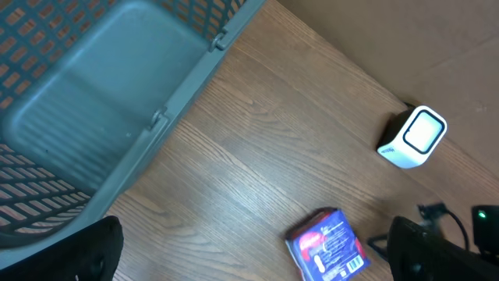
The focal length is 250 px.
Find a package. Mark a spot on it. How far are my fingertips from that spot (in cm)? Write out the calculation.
Where the fingertips would meet: pixel (248, 231), depth ≈ 9.5 cm
Package: pixel (328, 254), depth ≈ 47.2 cm
Forward = object depth - fingertip depth = 47.2 - 9.5 = 37.7 cm
Right of the fingertips ≈ 14.7 cm
Down from the fingertips ≈ 17.7 cm
Straight-line distance = sqrt(forward^2 + right^2 + down^2) = sqrt(37.7^2 + 14.7^2 + 17.7^2) = 44.2 cm
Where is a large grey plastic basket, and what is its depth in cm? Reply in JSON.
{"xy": [110, 62], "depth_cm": 48.6}
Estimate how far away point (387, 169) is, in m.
0.604
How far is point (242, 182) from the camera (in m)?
0.516
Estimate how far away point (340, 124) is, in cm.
59.6
